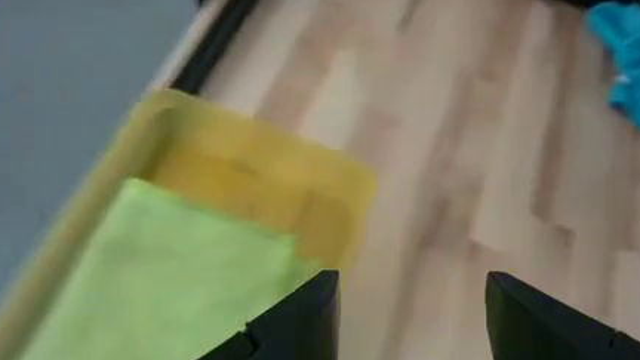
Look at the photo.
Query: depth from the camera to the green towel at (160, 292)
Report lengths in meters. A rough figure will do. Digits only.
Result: 0.32
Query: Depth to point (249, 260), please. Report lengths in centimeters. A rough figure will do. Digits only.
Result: 33
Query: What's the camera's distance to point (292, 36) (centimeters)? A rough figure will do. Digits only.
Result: 49
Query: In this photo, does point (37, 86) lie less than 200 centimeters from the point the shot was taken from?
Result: Yes.
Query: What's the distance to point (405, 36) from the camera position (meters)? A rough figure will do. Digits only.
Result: 0.50
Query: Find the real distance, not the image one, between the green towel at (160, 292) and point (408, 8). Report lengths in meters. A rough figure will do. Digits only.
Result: 0.38
